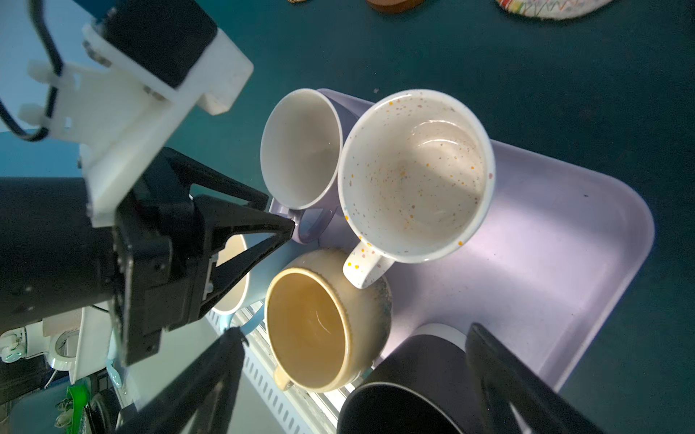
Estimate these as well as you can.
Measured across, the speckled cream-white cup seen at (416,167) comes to 0.086 meters.
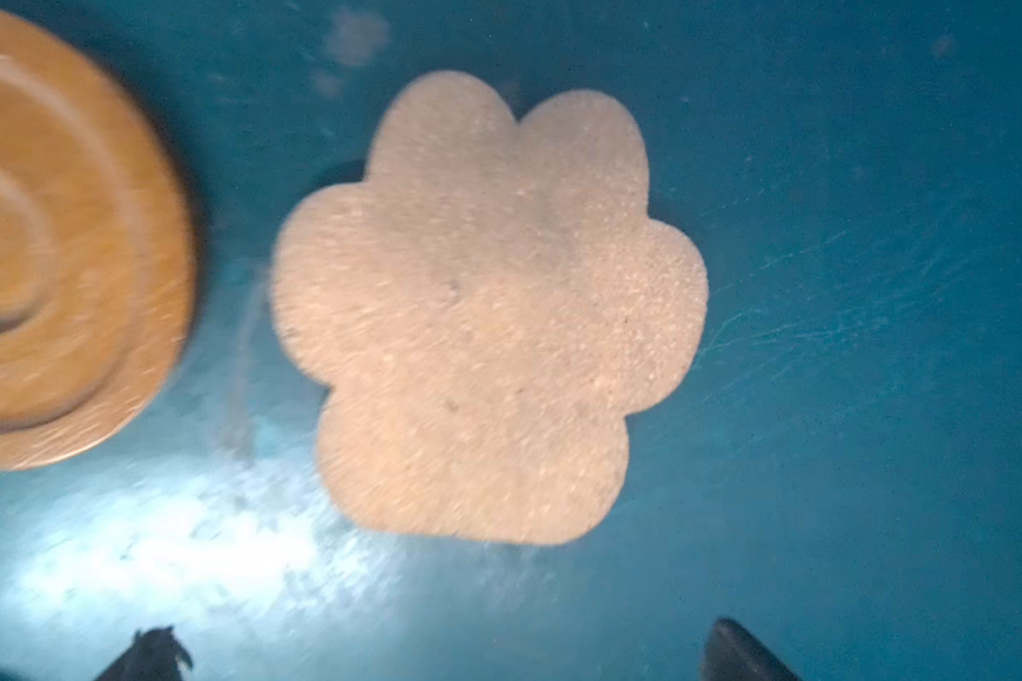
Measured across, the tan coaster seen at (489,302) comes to 0.118 meters.
